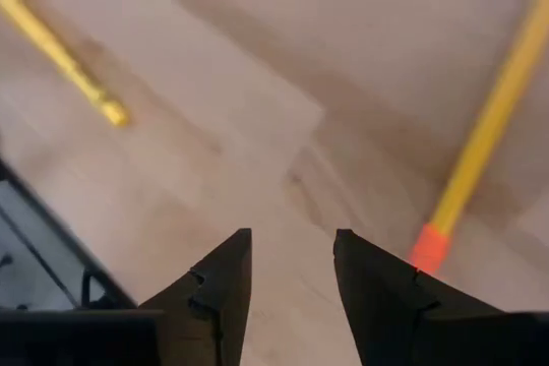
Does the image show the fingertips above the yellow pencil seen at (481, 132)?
No
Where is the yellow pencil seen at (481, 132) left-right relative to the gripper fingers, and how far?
Right by 6.3 cm
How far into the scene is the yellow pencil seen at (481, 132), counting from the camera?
11.2 cm
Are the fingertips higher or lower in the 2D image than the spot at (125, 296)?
Higher
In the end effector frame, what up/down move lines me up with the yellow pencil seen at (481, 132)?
Up by 3.3 cm
